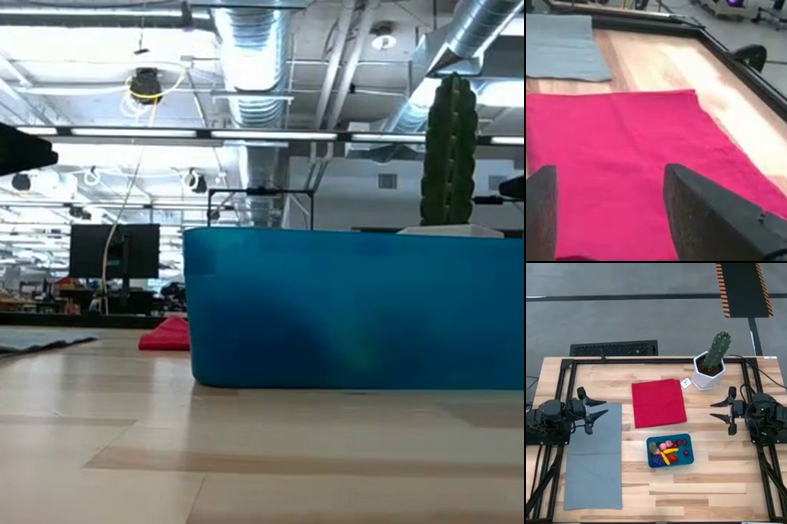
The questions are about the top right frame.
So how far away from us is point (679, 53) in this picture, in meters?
Roughly 0.679 meters.
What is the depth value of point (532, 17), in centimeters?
62.7 centimeters or so.
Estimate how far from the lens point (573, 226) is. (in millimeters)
The depth is 273 millimeters.
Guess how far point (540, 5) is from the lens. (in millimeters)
Point (540, 5) sits about 691 millimeters away.
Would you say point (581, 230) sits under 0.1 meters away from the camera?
nope
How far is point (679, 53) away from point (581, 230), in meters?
My estimate is 0.465 meters.
